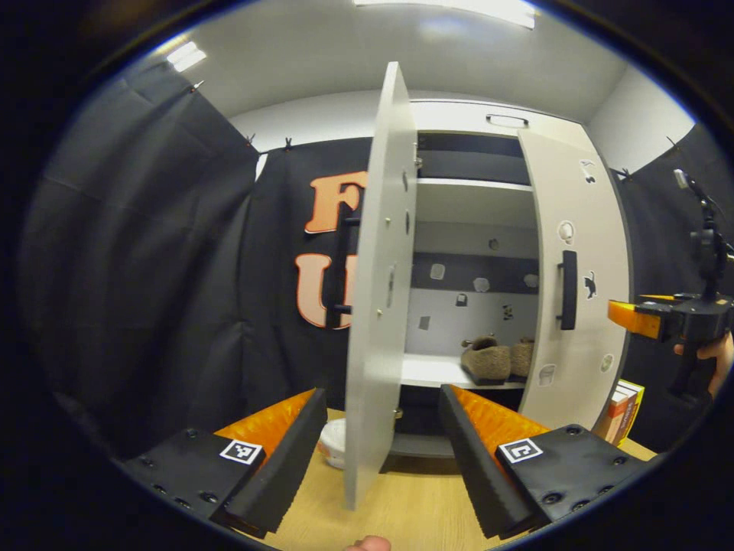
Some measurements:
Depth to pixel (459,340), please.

0.672m

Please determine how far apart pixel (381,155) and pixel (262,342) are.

0.953m

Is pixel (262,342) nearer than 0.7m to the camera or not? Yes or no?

no

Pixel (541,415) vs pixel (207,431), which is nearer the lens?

pixel (541,415)

